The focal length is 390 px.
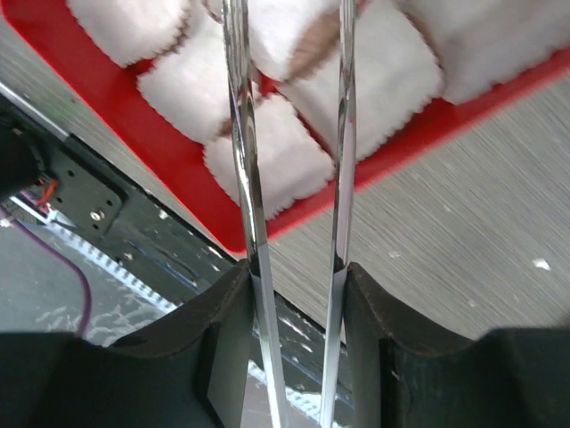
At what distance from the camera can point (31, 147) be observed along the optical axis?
13.18 inches

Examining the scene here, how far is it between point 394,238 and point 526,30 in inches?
6.26

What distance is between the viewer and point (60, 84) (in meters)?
0.311

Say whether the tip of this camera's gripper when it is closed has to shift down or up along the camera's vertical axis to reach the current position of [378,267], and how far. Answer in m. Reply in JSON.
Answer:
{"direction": "down", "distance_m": 0.025}

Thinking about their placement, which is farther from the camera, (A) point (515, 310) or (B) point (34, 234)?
(B) point (34, 234)

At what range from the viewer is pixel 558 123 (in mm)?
218

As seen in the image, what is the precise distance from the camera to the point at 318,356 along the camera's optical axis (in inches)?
15.80

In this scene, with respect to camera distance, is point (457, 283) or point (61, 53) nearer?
point (61, 53)

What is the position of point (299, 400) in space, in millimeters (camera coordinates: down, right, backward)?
(222, 18, -453)

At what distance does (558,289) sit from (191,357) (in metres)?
0.311

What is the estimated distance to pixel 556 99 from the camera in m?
0.212

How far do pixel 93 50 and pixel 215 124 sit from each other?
9.0cm

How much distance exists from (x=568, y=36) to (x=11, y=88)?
393 mm

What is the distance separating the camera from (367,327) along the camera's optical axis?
0.270 ft

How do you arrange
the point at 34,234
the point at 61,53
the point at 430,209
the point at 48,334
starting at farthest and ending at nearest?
the point at 34,234 → the point at 430,209 → the point at 61,53 → the point at 48,334

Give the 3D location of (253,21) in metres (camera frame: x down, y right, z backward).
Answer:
(-0.113, -0.018, -0.228)

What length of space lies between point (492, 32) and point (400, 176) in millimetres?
101

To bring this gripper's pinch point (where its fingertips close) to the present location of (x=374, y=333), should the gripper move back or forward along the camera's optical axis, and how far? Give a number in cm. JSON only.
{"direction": "back", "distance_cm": 7.3}

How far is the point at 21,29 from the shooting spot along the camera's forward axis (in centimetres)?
21.9

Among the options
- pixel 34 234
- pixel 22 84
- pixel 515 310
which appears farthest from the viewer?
pixel 34 234

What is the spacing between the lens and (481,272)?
28.9 centimetres

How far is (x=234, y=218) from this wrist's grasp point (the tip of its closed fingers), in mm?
142

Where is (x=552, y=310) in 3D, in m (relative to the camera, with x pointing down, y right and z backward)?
(0.076, 0.211, -0.289)

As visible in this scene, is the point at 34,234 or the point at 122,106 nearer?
the point at 122,106

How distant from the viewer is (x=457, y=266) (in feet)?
0.961

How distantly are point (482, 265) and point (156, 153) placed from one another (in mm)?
250

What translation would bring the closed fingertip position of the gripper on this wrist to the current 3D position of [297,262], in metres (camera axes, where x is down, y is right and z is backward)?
(0.023, 0.006, -0.191)
